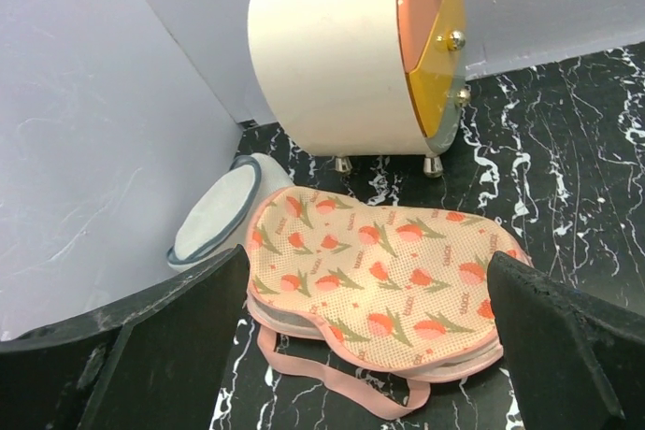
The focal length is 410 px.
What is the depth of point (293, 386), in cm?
39.6
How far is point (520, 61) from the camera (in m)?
0.591
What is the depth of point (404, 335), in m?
0.359
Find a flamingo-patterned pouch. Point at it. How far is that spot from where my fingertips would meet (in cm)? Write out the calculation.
Where the fingertips would meet: at (365, 260), depth ≈ 14.9 cm
Flamingo-patterned pouch: at (368, 273), depth ≈ 41.0 cm
Ahead = object depth − fingertip depth = 41.0 − 14.9 = 26.1 cm
Right of the fingertips ≈ -0.1 cm
Down from the fingertips ≈ 4.6 cm
Straight-line distance = √(ahead² + right² + down²) = √(26.1² + (-0.1)² + 4.6²) = 26.5 cm
